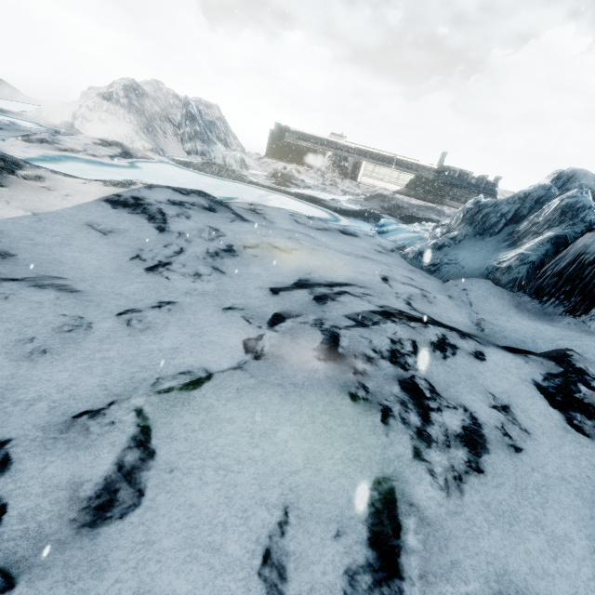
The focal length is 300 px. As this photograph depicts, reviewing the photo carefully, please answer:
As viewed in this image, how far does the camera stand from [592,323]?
24.5 feet

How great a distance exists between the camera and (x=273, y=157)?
43.4 meters

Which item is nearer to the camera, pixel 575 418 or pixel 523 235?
pixel 575 418

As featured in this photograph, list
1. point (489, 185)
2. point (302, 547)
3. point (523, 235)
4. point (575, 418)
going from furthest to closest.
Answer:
point (489, 185), point (523, 235), point (575, 418), point (302, 547)

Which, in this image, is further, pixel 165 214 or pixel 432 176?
pixel 432 176

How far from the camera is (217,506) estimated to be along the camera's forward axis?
271 cm

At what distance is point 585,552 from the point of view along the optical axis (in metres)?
3.08

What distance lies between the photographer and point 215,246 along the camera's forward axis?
329 inches

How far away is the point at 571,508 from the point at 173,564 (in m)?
4.37

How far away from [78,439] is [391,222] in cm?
1801

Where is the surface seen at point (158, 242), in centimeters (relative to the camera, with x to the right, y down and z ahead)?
(-368, -146, 787)

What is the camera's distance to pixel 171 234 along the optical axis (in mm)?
8398

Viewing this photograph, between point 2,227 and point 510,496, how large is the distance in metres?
10.2

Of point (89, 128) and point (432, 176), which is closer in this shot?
point (89, 128)

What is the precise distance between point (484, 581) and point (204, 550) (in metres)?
2.40

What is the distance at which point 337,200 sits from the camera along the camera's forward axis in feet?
85.3

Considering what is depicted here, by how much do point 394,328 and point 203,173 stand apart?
2106 cm

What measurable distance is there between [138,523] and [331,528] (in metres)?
1.66

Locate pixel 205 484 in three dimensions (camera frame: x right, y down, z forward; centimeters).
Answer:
(-87, 178, 283)

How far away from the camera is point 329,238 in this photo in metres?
13.2

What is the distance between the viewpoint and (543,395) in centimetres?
515

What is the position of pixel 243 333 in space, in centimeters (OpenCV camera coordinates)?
(-91, 60, 499)

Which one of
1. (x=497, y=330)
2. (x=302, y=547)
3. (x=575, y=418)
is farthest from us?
(x=497, y=330)
